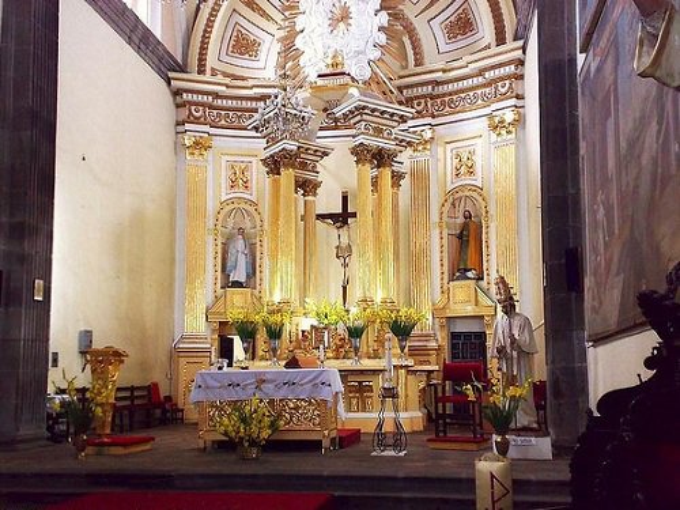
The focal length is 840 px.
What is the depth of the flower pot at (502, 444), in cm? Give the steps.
Endpoints: (503, 433), (503, 457)
True span ≈ 18.3 cm
Span in pixels = 457 - 433 = 24 px
Distance from the camera = focal length × true span / span in pixels = 840 × 18.3 / 24 = 640.5 cm
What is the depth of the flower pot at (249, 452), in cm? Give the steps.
Endpoints: (237, 452), (261, 453)
True span ≈ 25.9 cm
Span in pixels = √((261 - 237)² + (453 - 452)²) = 24 px
Distance from the camera = focal length × true span / span in pixels = 840 × 25.9 / 24 = 906.5 cm
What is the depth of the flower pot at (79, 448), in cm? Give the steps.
Endpoints: (80, 433), (79, 459)
True span ≈ 28.8 cm
Span in pixels = √((80 - 79)² + (459 - 433)²) = 26 px
Distance from the camera = focal length × true span / span in pixels = 840 × 28.8 / 26 = 930.5 cm
